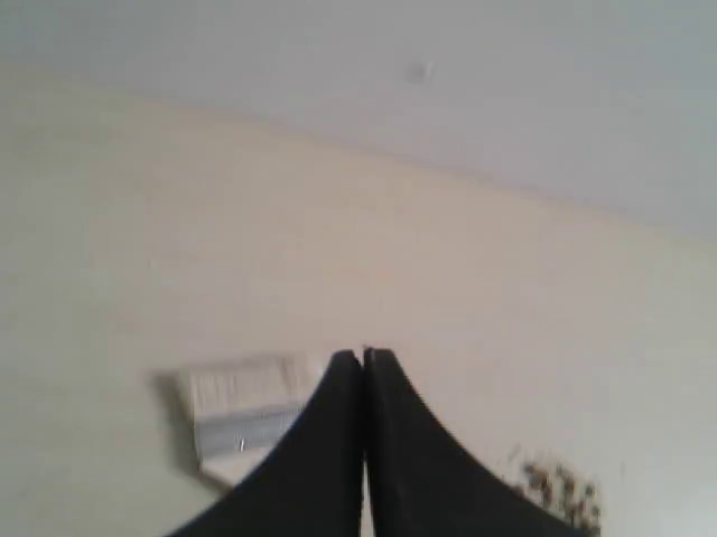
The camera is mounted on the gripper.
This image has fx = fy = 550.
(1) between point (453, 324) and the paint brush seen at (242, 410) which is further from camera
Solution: Point (453, 324).
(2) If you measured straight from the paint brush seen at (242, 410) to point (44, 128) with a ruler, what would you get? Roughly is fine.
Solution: Around 309 millimetres.
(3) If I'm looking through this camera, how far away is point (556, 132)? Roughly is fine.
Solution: Around 578 millimetres.
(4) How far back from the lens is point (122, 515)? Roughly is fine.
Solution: Around 329 millimetres.
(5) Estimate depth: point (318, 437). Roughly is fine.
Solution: Around 82 millimetres.
